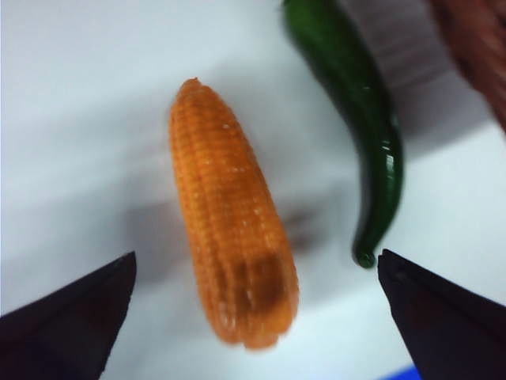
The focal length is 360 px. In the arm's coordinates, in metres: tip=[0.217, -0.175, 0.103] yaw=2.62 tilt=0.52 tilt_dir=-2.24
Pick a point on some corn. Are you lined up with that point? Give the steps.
Corn: at (241, 255)
Going straight down, the gripper lands at: (253, 260)
Gap right in the image ≈ -0.006 m
Gap up in the image ≈ 0.002 m
Image right, in the arm's axes = (cos(yaw), sin(yaw)) = (cos(2.62), sin(2.62)) = (-0.867, 0.498)
Image up, in the arm's axes = (-sin(yaw), cos(yaw)) = (-0.498, -0.867)
Move = gap right · image right + gap up · image up = -0.006 · (-0.867, 0.498) + 0.002 · (-0.498, -0.867) = (0.004, -0.005) m
New position = tip + move = (0.217, -0.175) + (0.004, -0.005) = (0.221, -0.180) m
Length of the move = √(0.004² + (-0.005)²) = 0.006 m
Lined up (within 0.02 m)? 0.006 < 0.02, so yes
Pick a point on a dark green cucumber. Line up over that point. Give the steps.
Dark green cucumber: at (327, 39)
Going straight down, the gripper lands at: (253, 260)
Gap right in the image ≈ 0.042 m
Gap up in the image ≈ 0.116 m
Image right, in the arm's axes = (cos(yaw), sin(yaw)) = (cos(2.62), sin(2.62)) = (-0.867, 0.498)
Image up, in the arm's axes = (-sin(yaw), cos(yaw)) = (-0.498, -0.867)
Move = gap right · image right + gap up · image up = 0.042 · (-0.867, 0.498) + 0.116 · (-0.498, -0.867) = (-0.094, -0.080) m
New position = tip + move = (0.217, -0.175) + (-0.094, -0.080) = (0.123, -0.255) m
Length of the move = √((-0.094)² + (-0.080)²) = 0.123 m
Lined up to begin with (within 0.02 m)? 0.123 ≥ 0.02, so no
